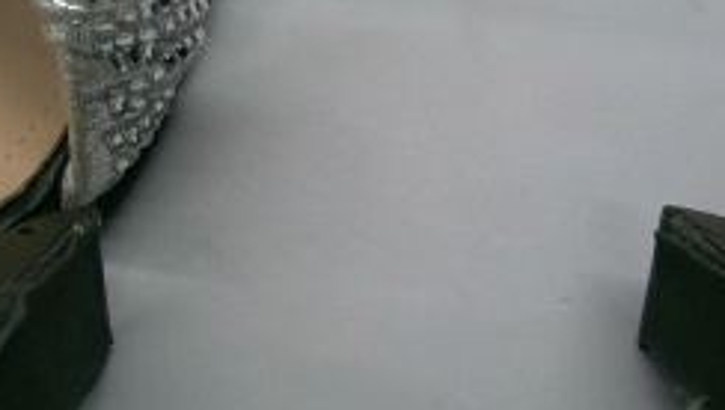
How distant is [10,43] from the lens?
0.106 metres

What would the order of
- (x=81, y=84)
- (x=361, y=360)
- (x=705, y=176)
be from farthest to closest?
(x=705, y=176), (x=361, y=360), (x=81, y=84)

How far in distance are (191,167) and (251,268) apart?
2.3 centimetres

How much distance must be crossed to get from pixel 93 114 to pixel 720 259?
0.084 metres

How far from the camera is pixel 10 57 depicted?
0.104m

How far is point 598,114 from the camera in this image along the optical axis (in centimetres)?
13.2

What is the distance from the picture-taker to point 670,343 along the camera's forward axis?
0.089m

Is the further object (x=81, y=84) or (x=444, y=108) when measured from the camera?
(x=444, y=108)

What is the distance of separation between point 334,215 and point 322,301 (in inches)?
0.65

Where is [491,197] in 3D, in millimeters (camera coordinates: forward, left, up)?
(122, -24, 1)

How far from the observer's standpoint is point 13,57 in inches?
4.11

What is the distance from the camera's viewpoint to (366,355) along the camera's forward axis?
10.7cm

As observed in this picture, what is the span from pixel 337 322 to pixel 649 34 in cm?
9.3

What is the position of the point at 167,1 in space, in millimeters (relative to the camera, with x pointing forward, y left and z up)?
(93, 29, 30)

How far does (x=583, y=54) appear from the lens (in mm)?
139

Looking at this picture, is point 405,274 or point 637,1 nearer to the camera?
point 405,274

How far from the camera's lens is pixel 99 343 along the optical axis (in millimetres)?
89

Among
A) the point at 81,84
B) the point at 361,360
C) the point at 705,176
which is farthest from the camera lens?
the point at 705,176

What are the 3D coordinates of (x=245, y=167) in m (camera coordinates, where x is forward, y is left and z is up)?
(0.121, 0.022, 0.007)

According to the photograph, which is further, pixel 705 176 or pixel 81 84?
pixel 705 176

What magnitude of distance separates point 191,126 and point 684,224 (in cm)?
8.6

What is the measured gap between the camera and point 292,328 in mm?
108

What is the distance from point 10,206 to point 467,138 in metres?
0.082
